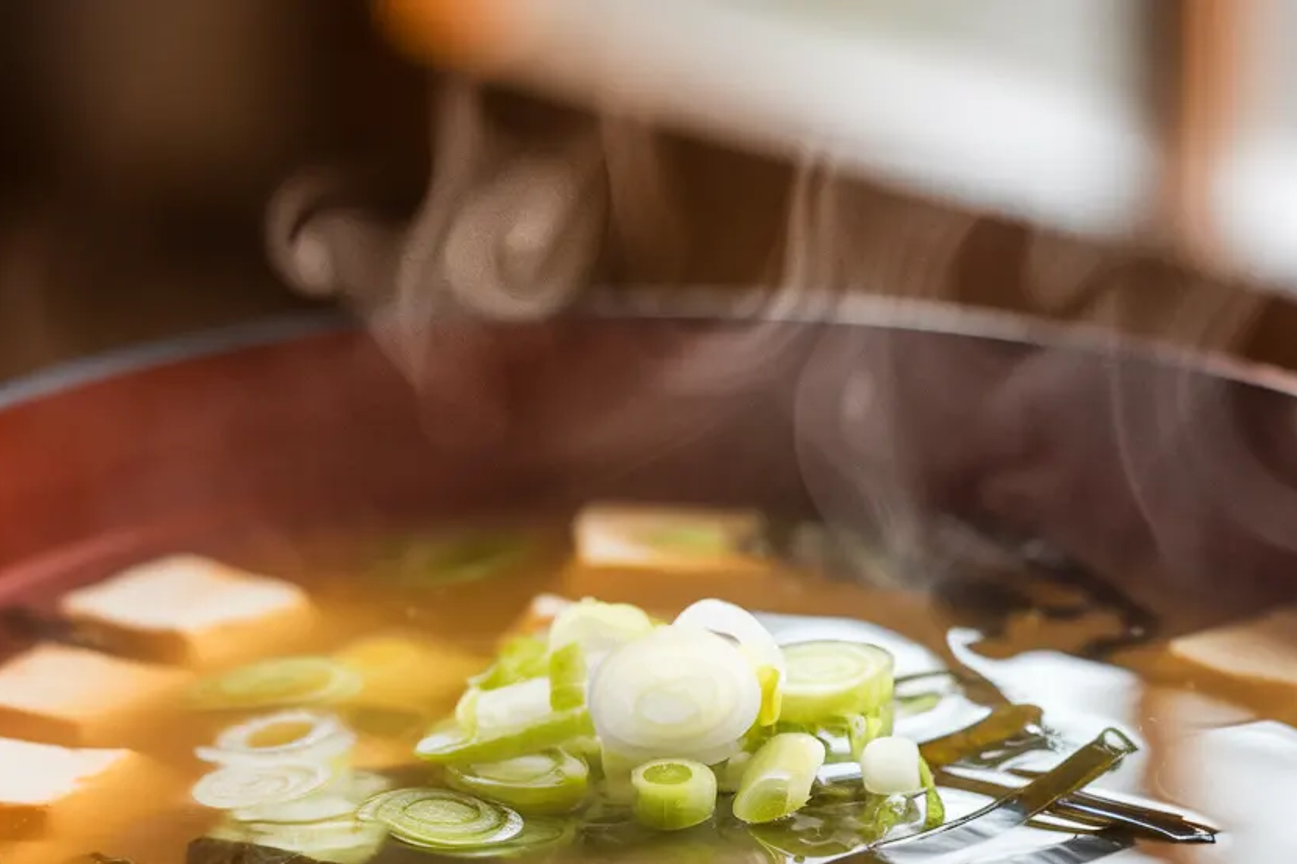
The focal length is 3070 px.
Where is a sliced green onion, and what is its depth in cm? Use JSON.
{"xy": [311, 839], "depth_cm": 19.0}
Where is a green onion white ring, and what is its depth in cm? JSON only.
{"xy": [674, 694], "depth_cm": 19.2}
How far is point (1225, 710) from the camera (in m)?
0.21
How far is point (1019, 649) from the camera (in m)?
0.22
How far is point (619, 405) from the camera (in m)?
0.26
